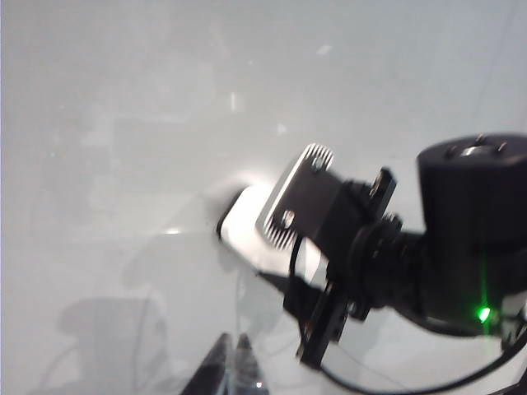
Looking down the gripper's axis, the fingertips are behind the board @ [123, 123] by 208 mm.
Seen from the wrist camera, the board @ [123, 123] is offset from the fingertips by 103 mm to the left.
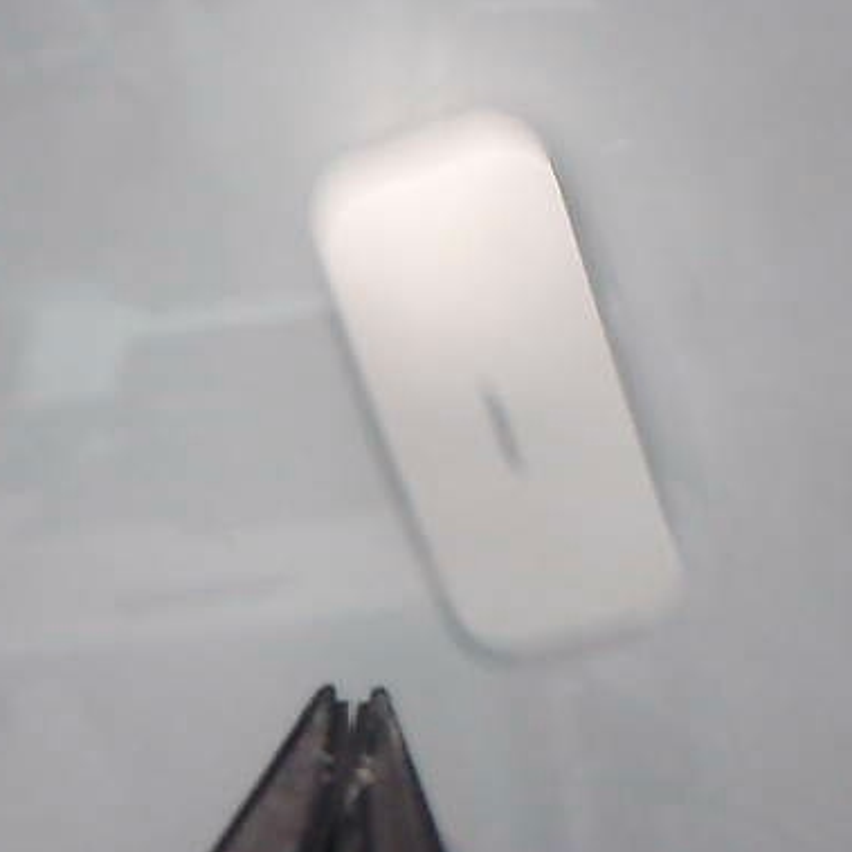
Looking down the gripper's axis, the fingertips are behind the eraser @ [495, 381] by 160 mm.
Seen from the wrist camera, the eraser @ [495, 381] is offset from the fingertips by 17 mm to the right.
